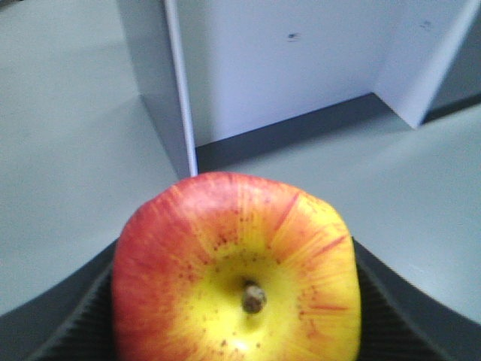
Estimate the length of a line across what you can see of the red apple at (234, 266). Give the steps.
Physical size ≈ 5.8 cm
Opposite edges: (113, 266), (355, 266)
Apparent size = 355 - 113 = 242 px
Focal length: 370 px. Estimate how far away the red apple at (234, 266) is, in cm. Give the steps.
Depth = focal length × physical size / apparent size = 370 × 5.8 / 242 = 8.9 cm
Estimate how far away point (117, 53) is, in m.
2.122
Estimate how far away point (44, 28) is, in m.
2.270
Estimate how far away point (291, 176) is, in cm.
156.5
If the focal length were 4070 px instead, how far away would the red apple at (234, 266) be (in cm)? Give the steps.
Depth = focal length × physical size / apparent size = 4070 × 5.8 / 242 = 97.5 cm
